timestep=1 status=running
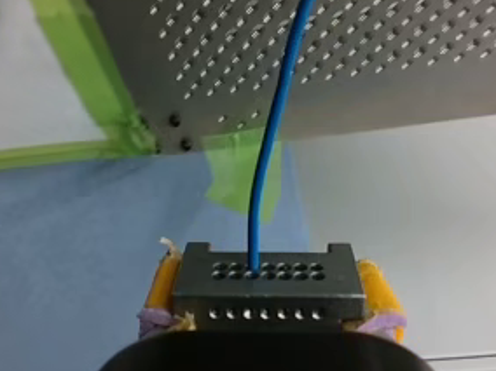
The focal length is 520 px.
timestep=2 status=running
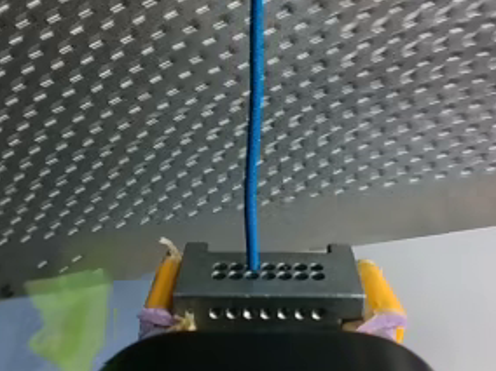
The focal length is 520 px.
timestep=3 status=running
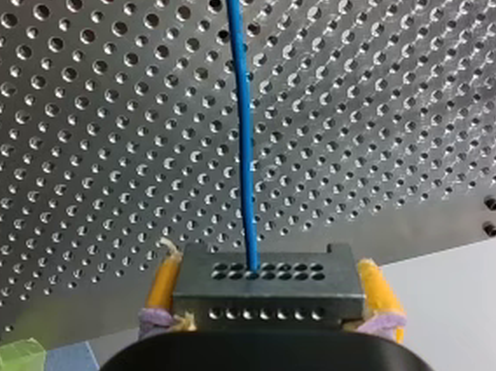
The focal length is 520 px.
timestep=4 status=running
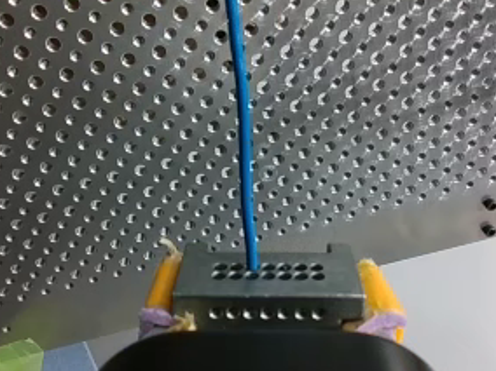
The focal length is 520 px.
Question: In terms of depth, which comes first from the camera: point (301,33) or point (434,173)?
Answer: point (301,33)

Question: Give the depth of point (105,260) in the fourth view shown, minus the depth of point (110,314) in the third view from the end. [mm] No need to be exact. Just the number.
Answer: -148

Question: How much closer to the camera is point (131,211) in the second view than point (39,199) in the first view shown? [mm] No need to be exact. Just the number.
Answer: 162

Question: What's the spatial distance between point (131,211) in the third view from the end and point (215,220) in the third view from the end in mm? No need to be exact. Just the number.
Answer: 69

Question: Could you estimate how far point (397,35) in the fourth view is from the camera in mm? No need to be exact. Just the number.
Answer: 354

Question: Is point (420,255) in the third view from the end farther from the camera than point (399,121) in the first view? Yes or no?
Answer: yes

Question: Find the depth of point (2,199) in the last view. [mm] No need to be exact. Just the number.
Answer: 387

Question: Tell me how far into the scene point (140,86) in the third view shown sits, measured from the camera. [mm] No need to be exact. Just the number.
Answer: 354

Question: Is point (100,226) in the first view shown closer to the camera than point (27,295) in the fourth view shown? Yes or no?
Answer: no

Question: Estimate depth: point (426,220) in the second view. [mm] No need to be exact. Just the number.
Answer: 449

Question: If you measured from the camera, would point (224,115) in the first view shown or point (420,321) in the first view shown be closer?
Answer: point (224,115) in the first view shown

